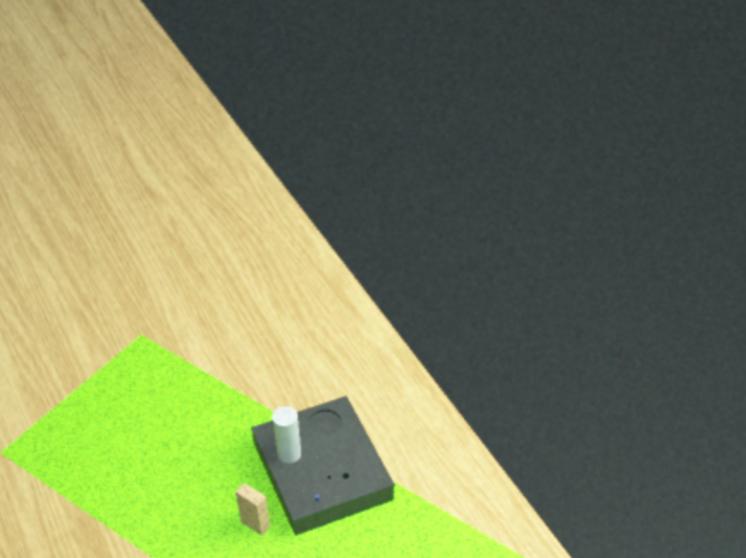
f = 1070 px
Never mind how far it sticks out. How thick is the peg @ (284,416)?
2.4 centimeters
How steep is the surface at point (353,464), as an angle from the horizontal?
1 degree
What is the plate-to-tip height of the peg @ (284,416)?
6.1 centimeters
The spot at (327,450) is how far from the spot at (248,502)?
10.8 centimeters
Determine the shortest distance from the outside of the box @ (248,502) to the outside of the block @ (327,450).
1.9 centimeters
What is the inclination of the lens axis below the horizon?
43 degrees
